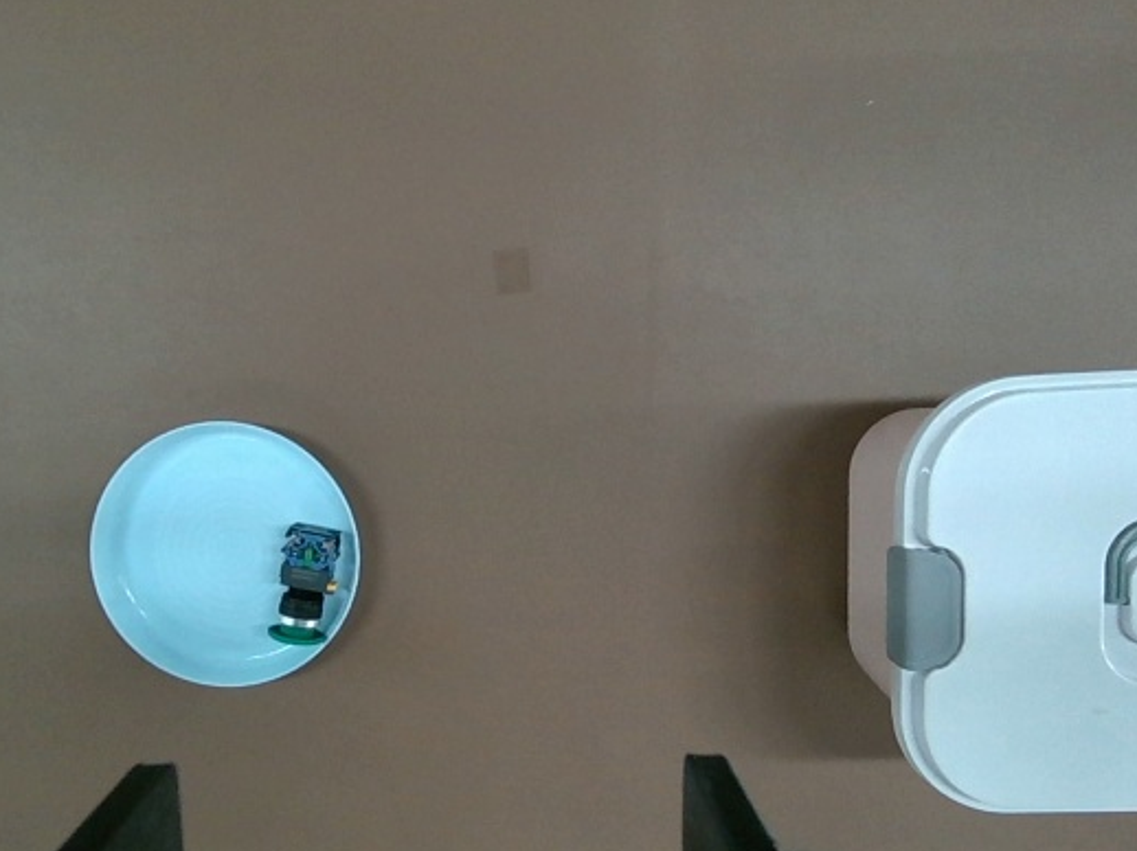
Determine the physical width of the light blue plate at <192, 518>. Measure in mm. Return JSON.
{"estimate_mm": 184}
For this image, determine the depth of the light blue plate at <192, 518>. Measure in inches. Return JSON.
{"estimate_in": 23.3}
